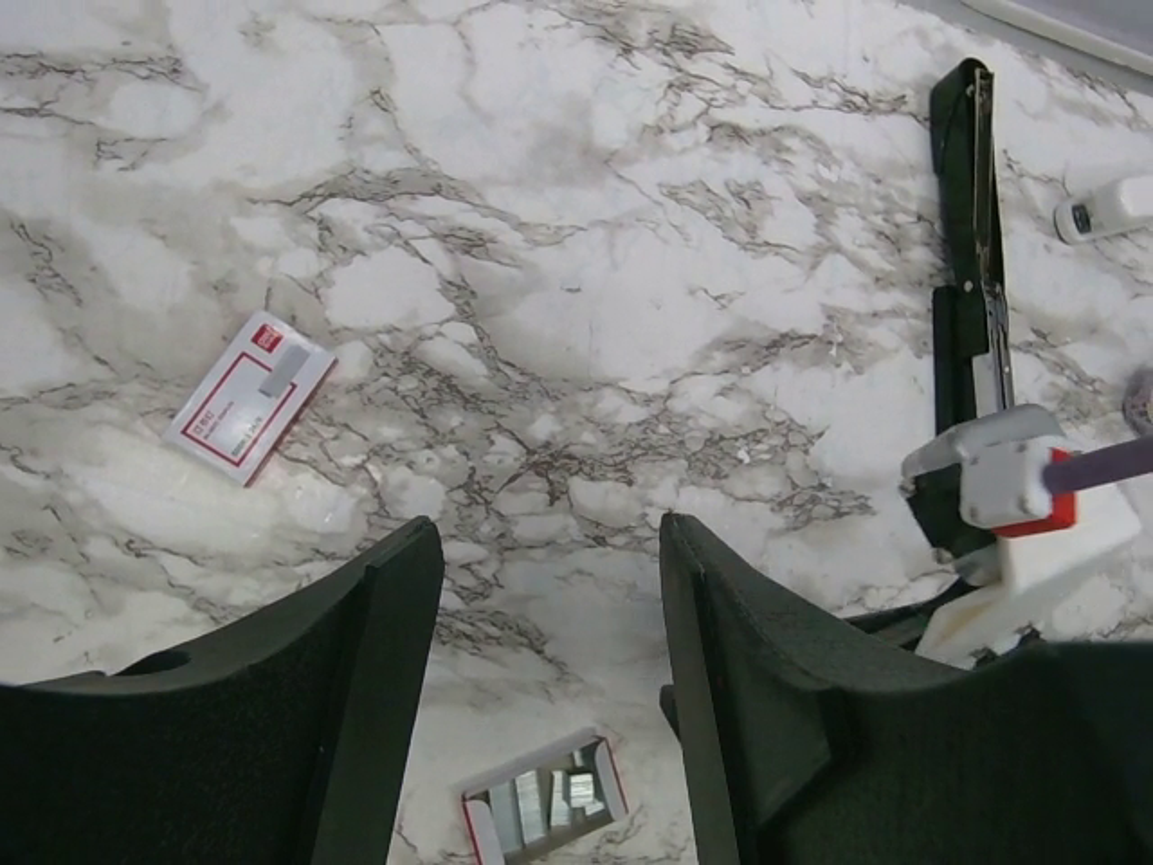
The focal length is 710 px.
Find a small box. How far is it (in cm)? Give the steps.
Location: (235, 418)
Edges: (204, 461), (295, 332)
Apparent size = sqrt((295 - 204)^2 + (461 - 332)^2) = 158 px
True size: about 6.6 cm
Distance = focal length * true size / apparent size = 710 * 6.6 / 158 = 29.7 cm
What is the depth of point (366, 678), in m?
0.095
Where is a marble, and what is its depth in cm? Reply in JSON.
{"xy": [609, 247], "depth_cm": 37.0}
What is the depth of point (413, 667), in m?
0.122
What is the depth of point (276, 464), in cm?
31.1
